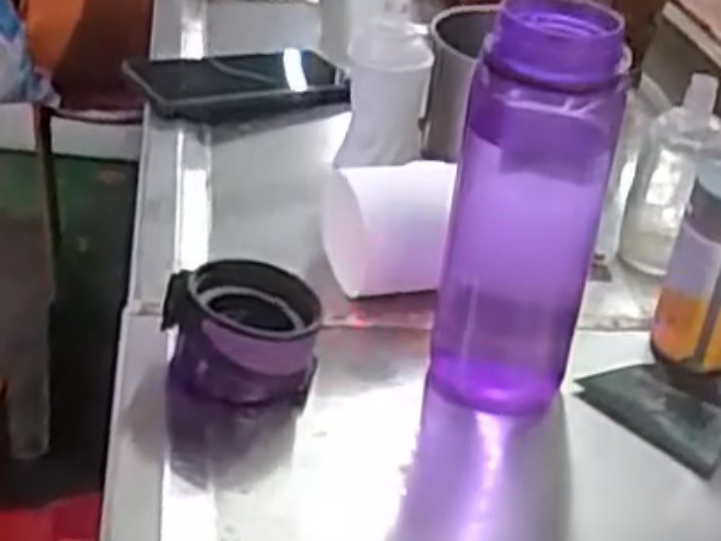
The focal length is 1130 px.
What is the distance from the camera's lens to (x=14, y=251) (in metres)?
1.66

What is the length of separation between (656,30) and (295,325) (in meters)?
0.59

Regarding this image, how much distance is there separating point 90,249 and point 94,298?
0.10m

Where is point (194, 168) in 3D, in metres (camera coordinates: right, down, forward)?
(-0.118, -0.074, 0.825)

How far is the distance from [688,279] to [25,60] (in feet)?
3.44

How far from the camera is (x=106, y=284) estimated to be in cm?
203.3

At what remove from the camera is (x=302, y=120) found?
2.794ft

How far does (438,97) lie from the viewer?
2.596 ft

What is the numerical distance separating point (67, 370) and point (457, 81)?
1.43 metres

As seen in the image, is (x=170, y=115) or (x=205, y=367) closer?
(x=205, y=367)

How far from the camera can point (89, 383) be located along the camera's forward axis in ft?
6.58

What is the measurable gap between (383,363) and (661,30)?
1.844ft

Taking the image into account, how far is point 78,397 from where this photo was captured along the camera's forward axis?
2.02m

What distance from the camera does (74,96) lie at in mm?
1518

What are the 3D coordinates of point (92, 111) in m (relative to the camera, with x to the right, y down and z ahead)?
(-0.346, -0.207, 1.495)

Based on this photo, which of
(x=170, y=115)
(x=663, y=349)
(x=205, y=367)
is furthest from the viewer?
(x=170, y=115)

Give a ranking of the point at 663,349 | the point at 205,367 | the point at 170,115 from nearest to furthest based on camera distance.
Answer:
the point at 205,367 < the point at 663,349 < the point at 170,115

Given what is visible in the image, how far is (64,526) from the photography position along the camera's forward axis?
0.86 meters

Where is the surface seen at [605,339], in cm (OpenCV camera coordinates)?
(14.1, 4.0, 64.0)

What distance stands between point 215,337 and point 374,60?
0.28 meters

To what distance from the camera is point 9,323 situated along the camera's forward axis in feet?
5.21
